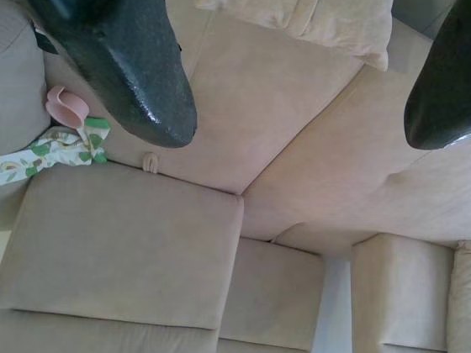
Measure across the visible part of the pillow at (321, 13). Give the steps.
True size: about 24.6 cm
Edges: (199, 7), (391, 17)
Size in the image = sqrt((391 - 199)^2 + (17 - 7)^2) = 192 px
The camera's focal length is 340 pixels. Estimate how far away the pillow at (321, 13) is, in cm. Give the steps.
Depth = focal length * true size / size in the image = 340 * 24.6 / 192 = 43.6 cm
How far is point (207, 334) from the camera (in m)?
0.92
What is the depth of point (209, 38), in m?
0.56
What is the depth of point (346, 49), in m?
0.46
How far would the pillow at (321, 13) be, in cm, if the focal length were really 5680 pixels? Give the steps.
Depth = focal length * true size / size in the image = 5680 * 24.6 / 192 = 727.8 cm
